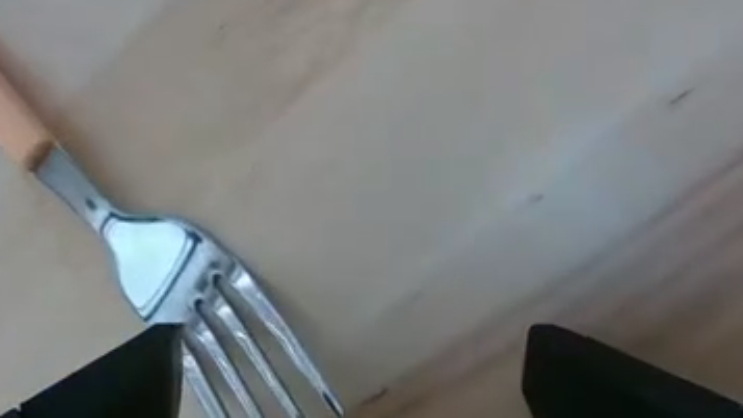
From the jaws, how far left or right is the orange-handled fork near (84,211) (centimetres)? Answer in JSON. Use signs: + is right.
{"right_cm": -5.6}
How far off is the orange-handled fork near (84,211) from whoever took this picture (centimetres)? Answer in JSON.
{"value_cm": 14.6}
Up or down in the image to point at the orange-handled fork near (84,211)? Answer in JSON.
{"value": "up"}
